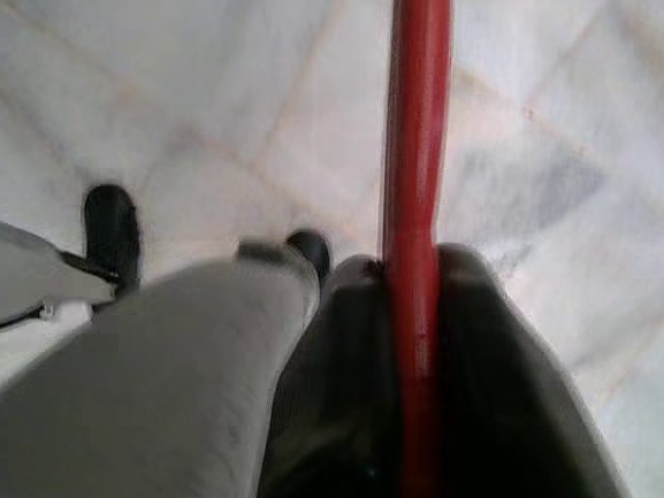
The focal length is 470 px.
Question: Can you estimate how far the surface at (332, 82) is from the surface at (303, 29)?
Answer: 7.0 cm

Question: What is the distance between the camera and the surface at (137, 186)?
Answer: 60.9 cm

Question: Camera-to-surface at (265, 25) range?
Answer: 55.9 cm

